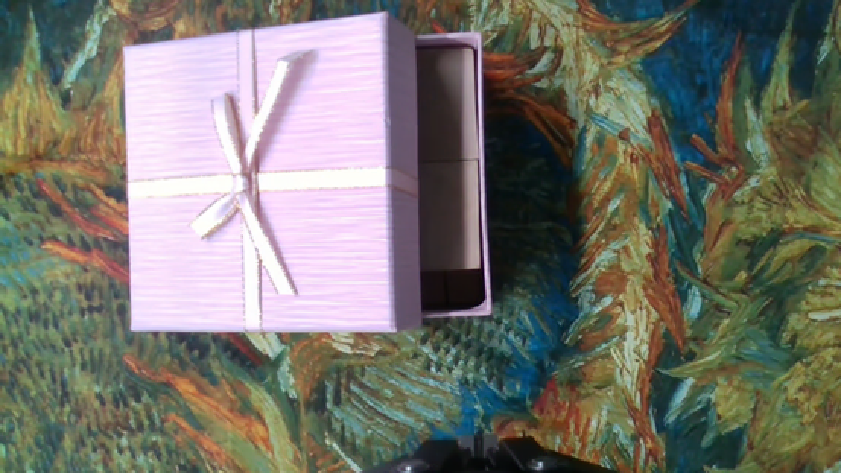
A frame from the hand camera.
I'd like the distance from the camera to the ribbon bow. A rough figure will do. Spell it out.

Three hundred forty-five millimetres.

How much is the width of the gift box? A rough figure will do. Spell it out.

One hundred eighty-five millimetres.

